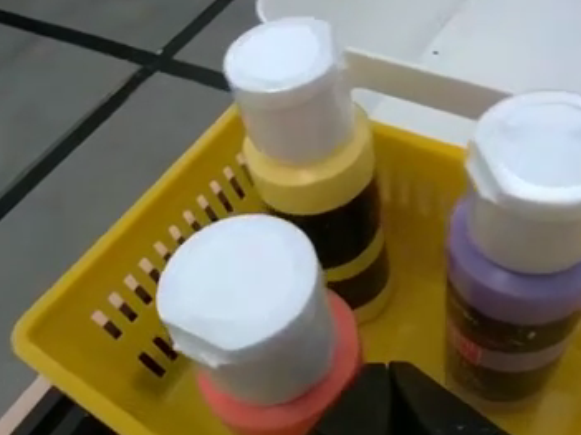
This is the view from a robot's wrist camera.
Prompt: In the real world, how wide is the white cap at (244, 310)?
[a] 2.0 inches
[b] 0.3 inches
[c] 1.0 inches
[d] 0.5 inches
Response: [c] 1.0 inches

Prompt: Give me the depth of the white cap at (244, 310).
[a] 5.2 inches
[b] 3.2 inches
Response: [b] 3.2 inches

